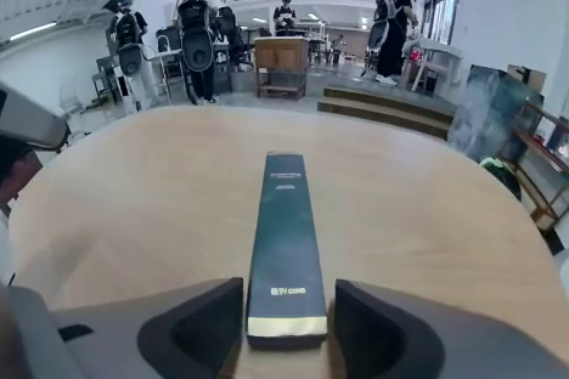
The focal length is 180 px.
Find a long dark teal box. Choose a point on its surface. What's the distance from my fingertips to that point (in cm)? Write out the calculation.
Where the fingertips would meet: pixel (275, 277), depth ≈ 10.7 cm
Long dark teal box: pixel (286, 243), depth ≈ 10.7 cm
Forward = object depth − fingertip depth = 10.7 − 10.7 = 0.0 cm
Right of the fingertips ≈ 0.6 cm
Down from the fingertips ≈ -2.2 cm
Distance = √(forward² + right² + down²) = √(0.0² + 0.6² + (-2.2)²) = 2.3 cm
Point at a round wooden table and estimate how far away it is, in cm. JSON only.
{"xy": [139, 196], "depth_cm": 18.3}
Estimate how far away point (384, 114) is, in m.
1.68
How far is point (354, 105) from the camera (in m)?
1.83
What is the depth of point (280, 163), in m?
0.18
